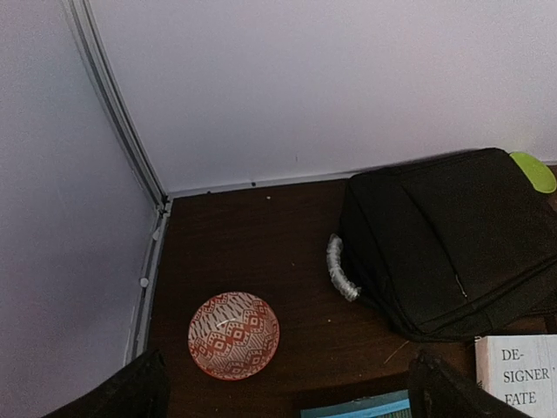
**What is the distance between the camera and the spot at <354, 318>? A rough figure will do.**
Its depth is about 39 cm.

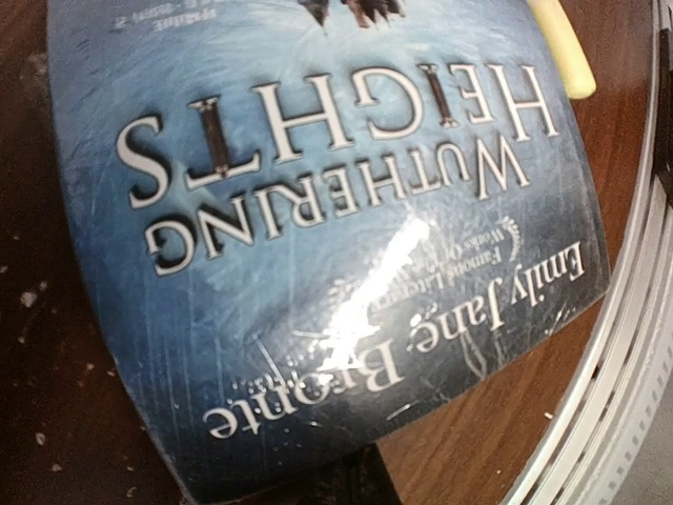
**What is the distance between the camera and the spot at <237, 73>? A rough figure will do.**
Its depth is about 6 cm.

